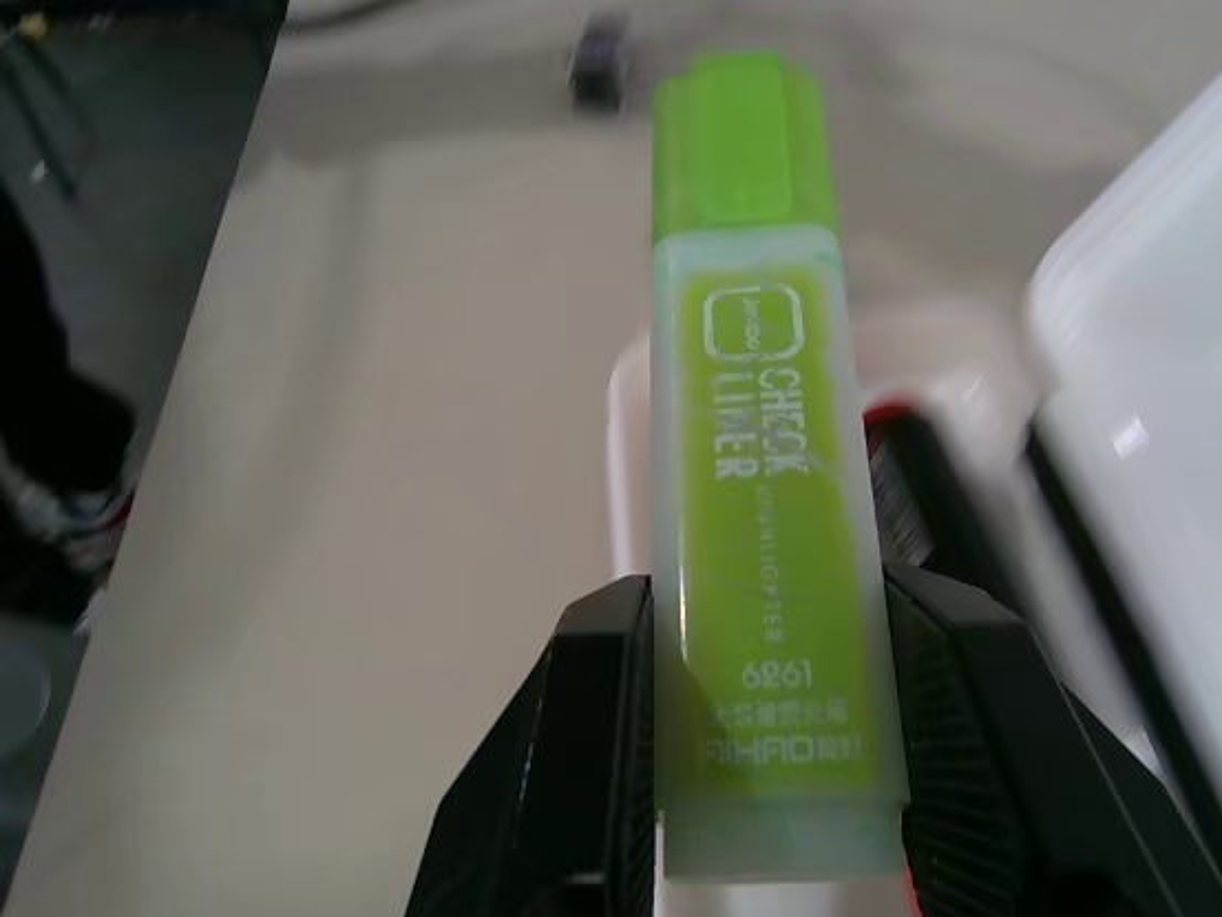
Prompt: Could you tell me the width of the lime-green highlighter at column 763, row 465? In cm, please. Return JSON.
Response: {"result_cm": 2.4}

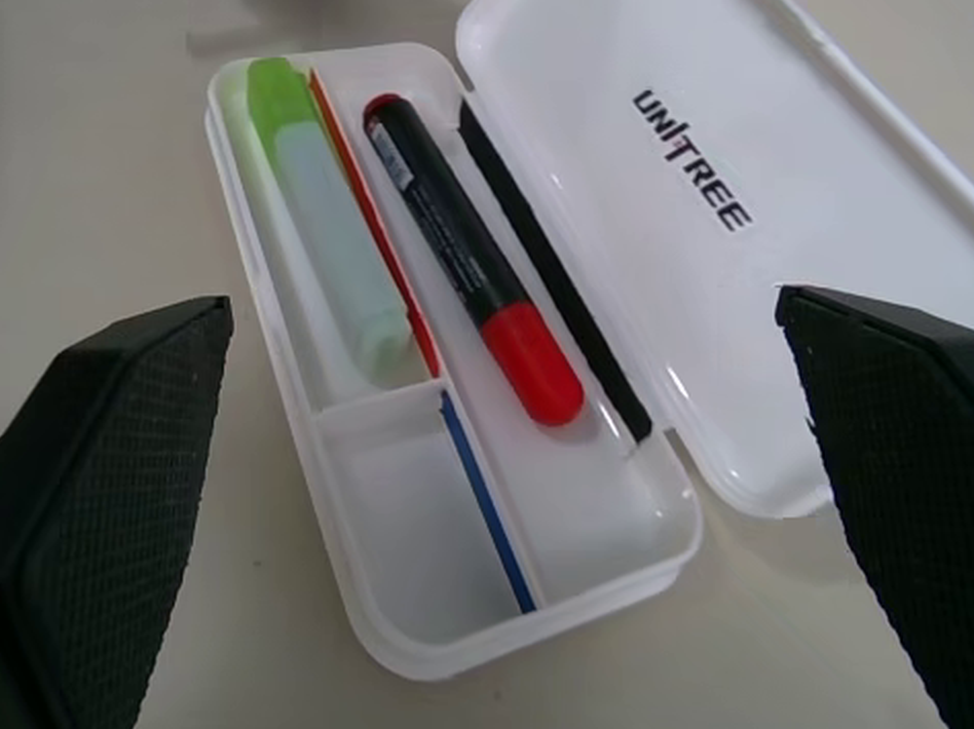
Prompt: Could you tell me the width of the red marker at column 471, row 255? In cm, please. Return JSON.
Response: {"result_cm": 1.7}

